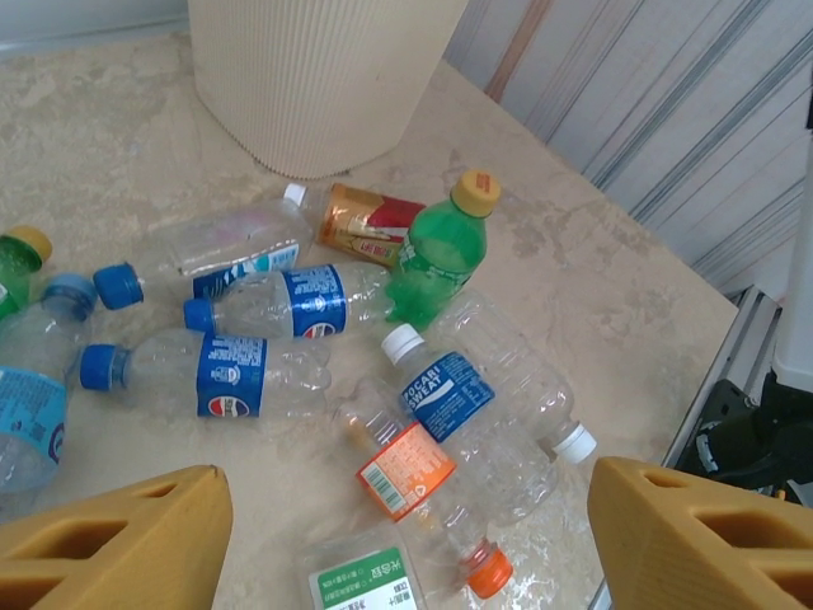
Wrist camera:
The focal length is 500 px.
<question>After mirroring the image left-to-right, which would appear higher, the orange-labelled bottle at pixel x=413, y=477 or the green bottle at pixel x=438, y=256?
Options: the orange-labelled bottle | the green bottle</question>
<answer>the green bottle</answer>
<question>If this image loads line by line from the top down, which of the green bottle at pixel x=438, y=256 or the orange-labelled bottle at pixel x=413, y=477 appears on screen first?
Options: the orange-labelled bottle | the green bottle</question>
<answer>the green bottle</answer>
